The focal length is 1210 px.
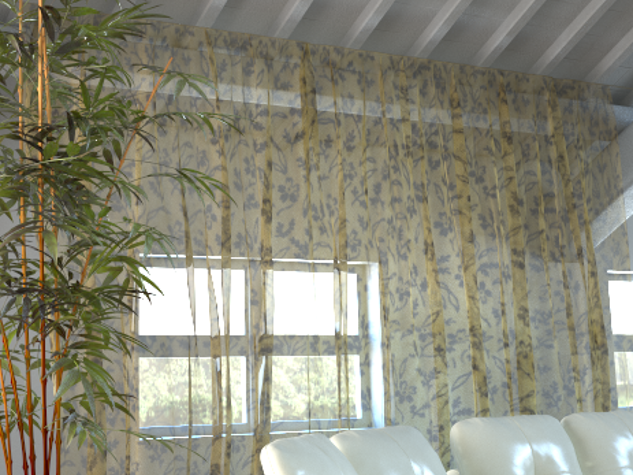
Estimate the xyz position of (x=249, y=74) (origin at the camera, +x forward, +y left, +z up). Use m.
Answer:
(10.98, 0.61, 1.48)

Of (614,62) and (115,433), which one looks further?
(115,433)

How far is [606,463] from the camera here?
13.3ft

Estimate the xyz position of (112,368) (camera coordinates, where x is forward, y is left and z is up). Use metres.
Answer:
(10.62, 1.76, -1.13)

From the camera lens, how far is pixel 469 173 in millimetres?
11633

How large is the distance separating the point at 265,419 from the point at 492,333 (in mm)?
3296

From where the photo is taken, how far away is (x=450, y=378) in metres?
11.0

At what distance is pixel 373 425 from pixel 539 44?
491cm

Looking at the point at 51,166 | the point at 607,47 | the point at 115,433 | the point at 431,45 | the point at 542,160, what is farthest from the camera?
the point at 542,160

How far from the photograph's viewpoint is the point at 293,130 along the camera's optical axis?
10963 millimetres

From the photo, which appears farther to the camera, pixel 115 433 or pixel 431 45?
pixel 115 433

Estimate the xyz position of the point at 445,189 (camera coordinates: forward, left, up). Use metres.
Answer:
(9.97, -1.05, 0.40)

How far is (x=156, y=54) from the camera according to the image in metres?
10.7

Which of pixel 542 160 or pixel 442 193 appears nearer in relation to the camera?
pixel 442 193

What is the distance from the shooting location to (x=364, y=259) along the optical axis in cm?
1063

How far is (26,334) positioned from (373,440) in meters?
1.17

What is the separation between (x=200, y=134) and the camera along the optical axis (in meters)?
11.1

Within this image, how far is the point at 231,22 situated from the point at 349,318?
542 centimetres

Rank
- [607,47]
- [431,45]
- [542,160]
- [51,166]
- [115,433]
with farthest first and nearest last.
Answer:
1. [542,160]
2. [115,433]
3. [607,47]
4. [431,45]
5. [51,166]

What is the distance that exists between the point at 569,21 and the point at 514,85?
15.8ft

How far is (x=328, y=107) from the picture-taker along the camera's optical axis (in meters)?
11.1

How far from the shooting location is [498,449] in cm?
382

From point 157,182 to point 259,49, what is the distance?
168 cm
